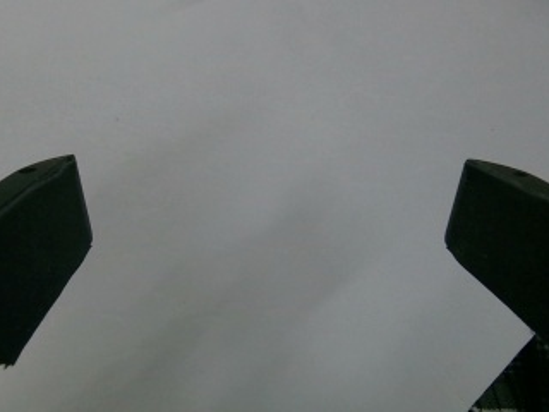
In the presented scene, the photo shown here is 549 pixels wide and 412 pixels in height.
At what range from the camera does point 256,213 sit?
0.586 feet

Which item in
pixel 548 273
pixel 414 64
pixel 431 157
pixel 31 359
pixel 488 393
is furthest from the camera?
pixel 414 64

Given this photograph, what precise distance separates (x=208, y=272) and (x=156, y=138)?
7.8 cm

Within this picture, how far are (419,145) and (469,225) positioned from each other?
13.6 centimetres

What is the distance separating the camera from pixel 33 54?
20.7 centimetres

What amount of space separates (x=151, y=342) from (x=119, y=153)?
0.311 ft

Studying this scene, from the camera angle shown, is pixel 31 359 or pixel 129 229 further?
pixel 129 229

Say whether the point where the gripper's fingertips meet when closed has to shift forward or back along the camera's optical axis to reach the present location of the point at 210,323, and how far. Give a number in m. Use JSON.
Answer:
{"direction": "forward", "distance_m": 0.044}

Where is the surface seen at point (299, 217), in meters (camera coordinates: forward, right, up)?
(0.181, 0.012, -0.005)

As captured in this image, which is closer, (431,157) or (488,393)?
(488,393)

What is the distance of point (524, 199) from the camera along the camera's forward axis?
74mm

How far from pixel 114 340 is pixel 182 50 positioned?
0.170 m

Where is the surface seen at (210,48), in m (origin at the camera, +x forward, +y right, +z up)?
(0.228, -0.040, 0.097)

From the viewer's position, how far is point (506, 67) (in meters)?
0.255

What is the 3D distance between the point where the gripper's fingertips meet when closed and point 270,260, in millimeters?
67

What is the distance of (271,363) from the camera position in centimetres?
14.8

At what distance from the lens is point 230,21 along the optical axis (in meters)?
0.243

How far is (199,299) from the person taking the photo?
15.5 centimetres

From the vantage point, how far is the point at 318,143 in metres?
0.204

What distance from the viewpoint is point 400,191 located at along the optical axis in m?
0.197

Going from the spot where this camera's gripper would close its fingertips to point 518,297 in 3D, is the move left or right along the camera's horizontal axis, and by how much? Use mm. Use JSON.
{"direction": "right", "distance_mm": 52}

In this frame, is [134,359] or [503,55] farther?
[503,55]

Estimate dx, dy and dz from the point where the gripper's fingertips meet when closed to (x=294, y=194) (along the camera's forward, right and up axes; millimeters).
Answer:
(79, 13, 1)

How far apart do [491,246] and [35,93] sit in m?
0.221

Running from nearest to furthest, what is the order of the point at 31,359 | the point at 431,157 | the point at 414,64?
the point at 31,359 → the point at 431,157 → the point at 414,64

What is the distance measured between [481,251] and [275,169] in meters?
0.119

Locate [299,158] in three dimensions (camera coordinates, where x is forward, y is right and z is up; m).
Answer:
(0.198, 0.013, 0.025)
